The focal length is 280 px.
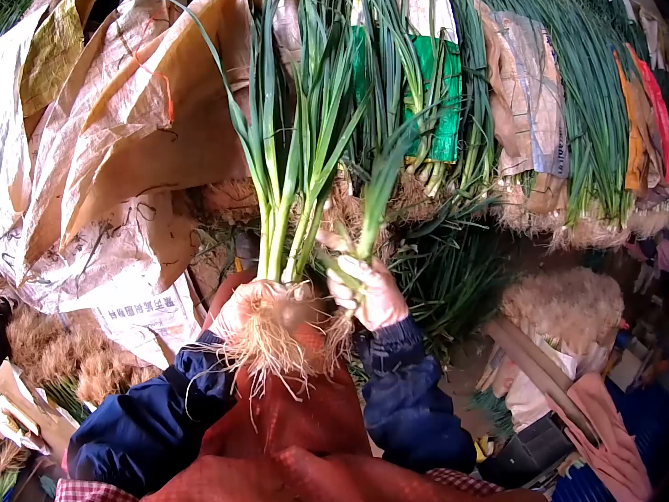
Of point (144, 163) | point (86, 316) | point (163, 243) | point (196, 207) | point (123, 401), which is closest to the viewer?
point (123, 401)

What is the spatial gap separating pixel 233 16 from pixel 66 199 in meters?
0.435

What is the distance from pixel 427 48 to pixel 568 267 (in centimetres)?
190.2

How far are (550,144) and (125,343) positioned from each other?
5.588ft

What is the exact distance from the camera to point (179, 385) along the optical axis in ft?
0.822

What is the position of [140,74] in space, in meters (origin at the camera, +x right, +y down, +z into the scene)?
(-0.277, -0.263, 0.285)

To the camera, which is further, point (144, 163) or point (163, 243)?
point (163, 243)

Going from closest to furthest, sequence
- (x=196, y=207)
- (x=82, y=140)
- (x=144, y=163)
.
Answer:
(x=82, y=140) < (x=144, y=163) < (x=196, y=207)

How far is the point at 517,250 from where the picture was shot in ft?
4.256

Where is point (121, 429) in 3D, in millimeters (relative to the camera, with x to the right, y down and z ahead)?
(-201, 181, 177)

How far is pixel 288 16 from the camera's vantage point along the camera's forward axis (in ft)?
1.285

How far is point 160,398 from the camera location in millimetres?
227

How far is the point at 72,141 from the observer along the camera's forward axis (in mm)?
239

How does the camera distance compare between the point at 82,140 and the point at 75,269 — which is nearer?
the point at 82,140

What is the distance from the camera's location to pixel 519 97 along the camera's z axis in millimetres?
549

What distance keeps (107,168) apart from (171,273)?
0.736ft

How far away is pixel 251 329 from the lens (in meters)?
0.287

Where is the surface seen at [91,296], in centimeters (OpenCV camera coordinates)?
(-105.9, 21.2, 90.0)

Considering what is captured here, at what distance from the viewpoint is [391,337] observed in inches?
13.08

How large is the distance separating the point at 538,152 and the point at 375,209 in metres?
0.520

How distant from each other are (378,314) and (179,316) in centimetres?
99.9

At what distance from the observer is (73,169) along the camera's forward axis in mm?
220

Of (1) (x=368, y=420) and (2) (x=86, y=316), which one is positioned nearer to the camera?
(1) (x=368, y=420)
